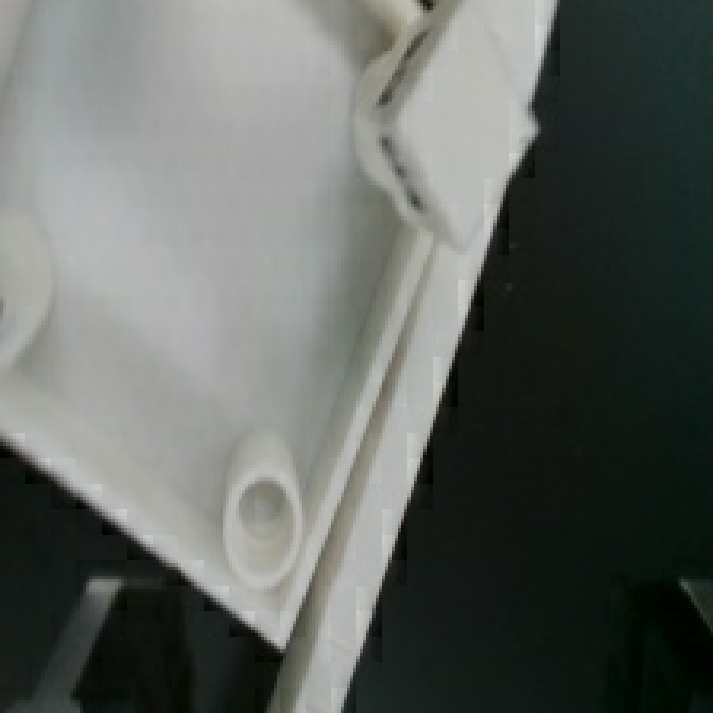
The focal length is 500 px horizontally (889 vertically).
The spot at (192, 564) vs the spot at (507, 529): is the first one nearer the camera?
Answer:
yes
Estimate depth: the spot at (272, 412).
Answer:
roughly 23.0 centimetres
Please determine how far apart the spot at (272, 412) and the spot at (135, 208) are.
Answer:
roughly 7.5 centimetres
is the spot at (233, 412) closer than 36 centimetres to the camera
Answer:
yes
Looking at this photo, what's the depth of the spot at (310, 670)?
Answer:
roughly 22.8 centimetres
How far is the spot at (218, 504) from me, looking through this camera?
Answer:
roughly 23.0 centimetres
